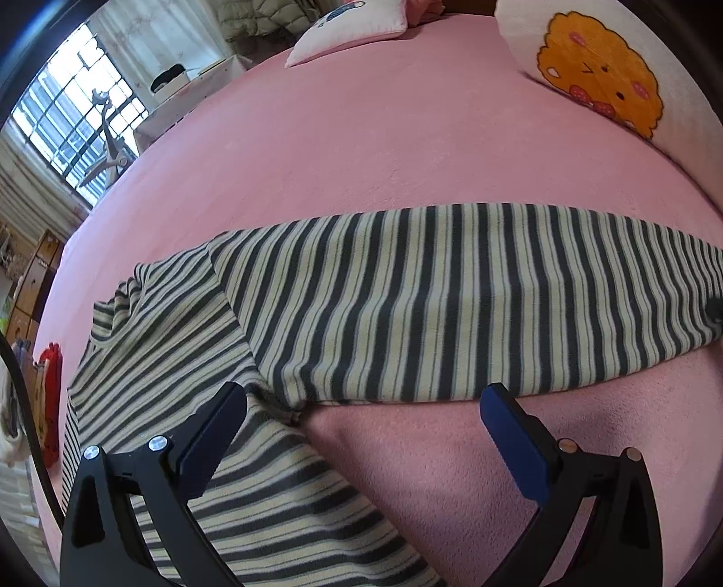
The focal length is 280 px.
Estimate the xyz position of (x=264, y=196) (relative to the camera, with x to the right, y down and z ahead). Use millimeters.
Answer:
(-101, -117, 269)

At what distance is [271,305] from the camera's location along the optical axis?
7.51 inches

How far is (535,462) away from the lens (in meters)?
0.060

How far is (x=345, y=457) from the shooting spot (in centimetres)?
13.9

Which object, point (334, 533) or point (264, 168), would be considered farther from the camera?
point (264, 168)

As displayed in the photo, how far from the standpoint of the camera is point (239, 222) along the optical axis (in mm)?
259

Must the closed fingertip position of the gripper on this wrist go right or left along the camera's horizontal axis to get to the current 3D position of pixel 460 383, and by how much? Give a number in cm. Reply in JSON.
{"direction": "right", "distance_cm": 5.4}

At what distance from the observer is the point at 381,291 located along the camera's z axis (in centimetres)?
17.6

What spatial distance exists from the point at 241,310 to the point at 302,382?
8.0 cm

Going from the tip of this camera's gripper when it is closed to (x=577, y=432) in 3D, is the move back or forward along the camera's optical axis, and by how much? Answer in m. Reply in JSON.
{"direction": "back", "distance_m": 0.024}

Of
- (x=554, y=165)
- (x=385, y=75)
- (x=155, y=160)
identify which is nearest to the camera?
(x=554, y=165)

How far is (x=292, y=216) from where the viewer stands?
0.240 m

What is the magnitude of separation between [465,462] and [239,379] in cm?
14.6

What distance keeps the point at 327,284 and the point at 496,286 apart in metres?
0.110

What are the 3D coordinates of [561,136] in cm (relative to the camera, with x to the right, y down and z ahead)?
(23.2, -19.5, 20.9)

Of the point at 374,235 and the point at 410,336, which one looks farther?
the point at 374,235

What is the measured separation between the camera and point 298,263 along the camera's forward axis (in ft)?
0.658

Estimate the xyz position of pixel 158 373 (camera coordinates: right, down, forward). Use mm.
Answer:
(-181, 61, 199)

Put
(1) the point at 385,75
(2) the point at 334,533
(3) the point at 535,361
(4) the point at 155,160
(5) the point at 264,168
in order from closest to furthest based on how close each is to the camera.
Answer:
(2) the point at 334,533
(3) the point at 535,361
(5) the point at 264,168
(1) the point at 385,75
(4) the point at 155,160

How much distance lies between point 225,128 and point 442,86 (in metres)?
0.430

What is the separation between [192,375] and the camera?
0.614 feet

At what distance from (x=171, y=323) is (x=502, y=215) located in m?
0.289

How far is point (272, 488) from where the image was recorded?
131 mm

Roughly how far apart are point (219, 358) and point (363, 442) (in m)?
0.120

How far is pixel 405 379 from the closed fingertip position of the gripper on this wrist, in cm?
3.0

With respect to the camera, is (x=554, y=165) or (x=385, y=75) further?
(x=385, y=75)

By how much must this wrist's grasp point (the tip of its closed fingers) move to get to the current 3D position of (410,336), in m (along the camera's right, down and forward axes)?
(0.029, -0.017, 0.027)
